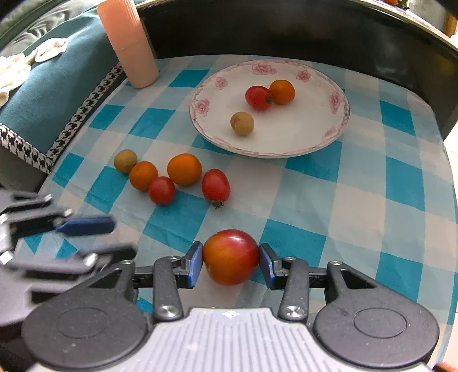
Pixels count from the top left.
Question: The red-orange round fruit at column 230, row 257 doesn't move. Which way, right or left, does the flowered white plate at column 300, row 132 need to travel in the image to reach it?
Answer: left

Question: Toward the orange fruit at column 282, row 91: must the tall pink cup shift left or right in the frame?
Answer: right

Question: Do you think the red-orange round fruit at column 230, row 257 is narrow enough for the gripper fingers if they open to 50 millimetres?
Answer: yes

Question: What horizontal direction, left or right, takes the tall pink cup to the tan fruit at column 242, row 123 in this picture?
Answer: right

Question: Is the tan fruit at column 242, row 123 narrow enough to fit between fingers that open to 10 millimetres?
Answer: no

